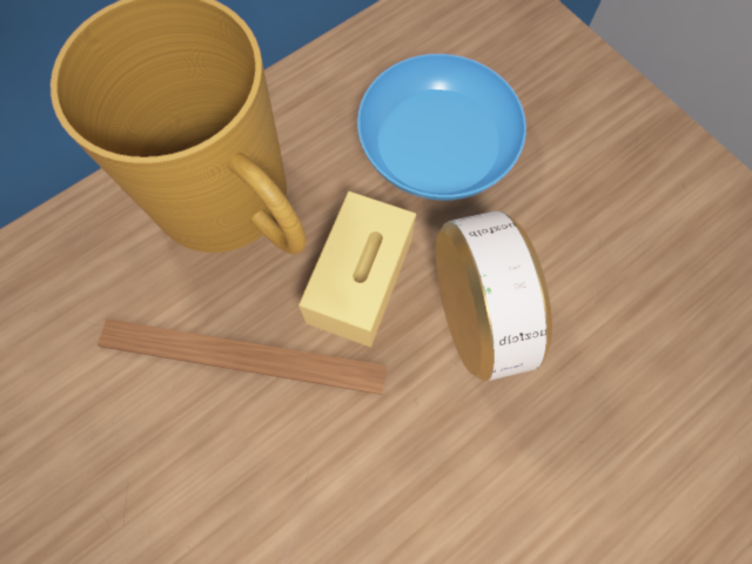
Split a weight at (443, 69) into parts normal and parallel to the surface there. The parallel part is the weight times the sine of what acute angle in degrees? 59
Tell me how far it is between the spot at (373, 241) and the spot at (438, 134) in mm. 98
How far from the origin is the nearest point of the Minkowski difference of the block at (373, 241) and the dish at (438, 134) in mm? 20
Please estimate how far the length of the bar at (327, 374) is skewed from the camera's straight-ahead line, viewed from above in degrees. 81
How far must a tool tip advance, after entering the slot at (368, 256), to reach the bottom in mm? 15
